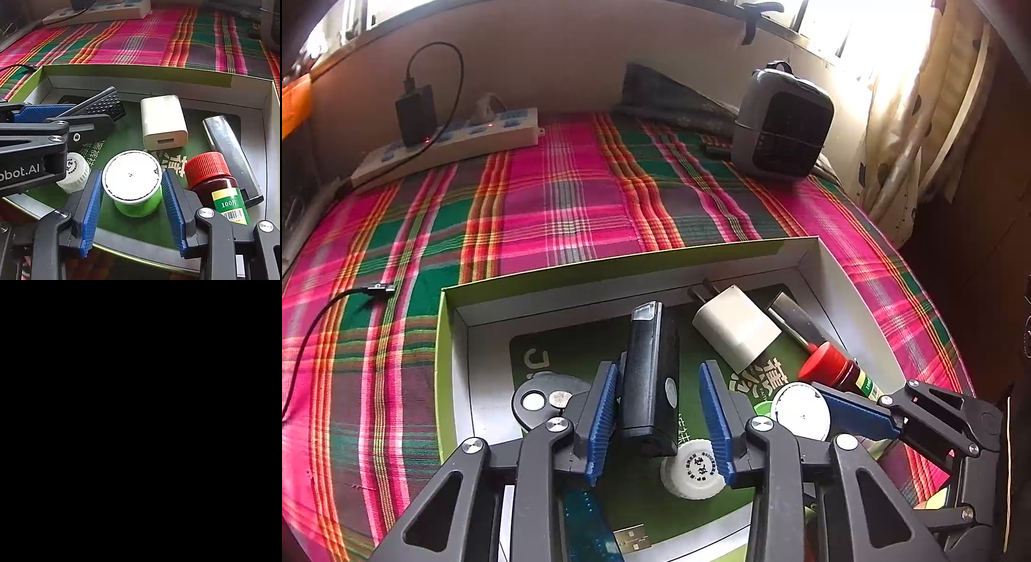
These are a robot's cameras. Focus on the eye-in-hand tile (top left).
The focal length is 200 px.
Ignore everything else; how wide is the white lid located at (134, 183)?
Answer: Somewhere near 33 millimeters.
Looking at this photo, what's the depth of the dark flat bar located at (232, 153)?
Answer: The camera is 130 millimeters from the dark flat bar located at (232, 153).
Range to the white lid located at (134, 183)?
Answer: Roughly 108 millimeters from the viewpoint.
